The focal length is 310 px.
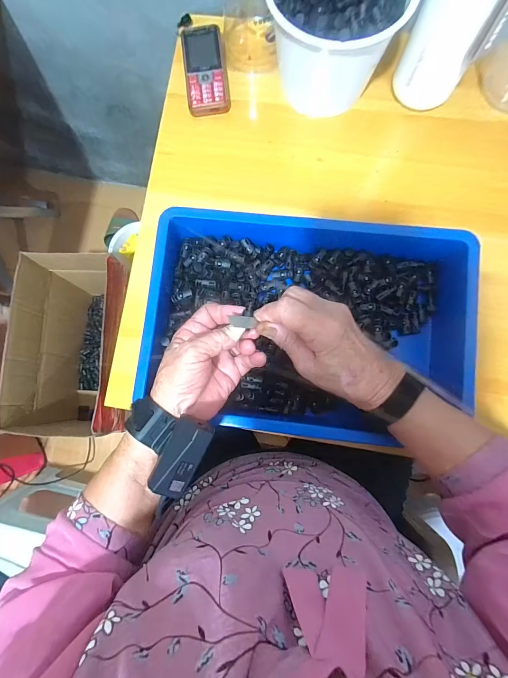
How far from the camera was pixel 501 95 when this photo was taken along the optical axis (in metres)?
0.471

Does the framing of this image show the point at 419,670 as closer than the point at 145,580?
Yes

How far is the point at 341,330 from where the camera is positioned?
0.275 metres

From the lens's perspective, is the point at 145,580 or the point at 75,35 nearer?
the point at 145,580

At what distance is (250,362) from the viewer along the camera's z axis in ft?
1.054

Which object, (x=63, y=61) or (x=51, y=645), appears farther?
(x=63, y=61)

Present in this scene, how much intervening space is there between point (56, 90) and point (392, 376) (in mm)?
902

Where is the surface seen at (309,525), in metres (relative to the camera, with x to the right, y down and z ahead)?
(0.053, 0.181, 0.294)

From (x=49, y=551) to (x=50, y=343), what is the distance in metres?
0.615

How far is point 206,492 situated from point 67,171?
3.674 ft

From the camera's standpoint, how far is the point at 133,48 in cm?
59.3

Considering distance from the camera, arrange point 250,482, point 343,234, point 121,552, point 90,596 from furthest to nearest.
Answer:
point 343,234
point 250,482
point 121,552
point 90,596

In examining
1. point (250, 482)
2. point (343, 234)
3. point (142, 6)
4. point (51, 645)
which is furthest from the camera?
point (142, 6)

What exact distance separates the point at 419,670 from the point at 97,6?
89.5 centimetres

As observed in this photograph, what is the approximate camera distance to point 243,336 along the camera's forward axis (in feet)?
1.049

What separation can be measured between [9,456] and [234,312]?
883mm

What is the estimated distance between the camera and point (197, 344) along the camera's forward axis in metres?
0.290

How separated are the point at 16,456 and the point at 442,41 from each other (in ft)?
3.881

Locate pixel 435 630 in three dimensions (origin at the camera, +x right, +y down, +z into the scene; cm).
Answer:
(13.0, 21.0, 21.7)

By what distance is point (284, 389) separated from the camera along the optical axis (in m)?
0.386

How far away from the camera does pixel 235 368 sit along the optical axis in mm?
337

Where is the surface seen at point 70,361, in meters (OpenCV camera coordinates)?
(-0.508, 0.068, 0.849)

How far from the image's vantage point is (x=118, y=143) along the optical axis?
2.785 feet
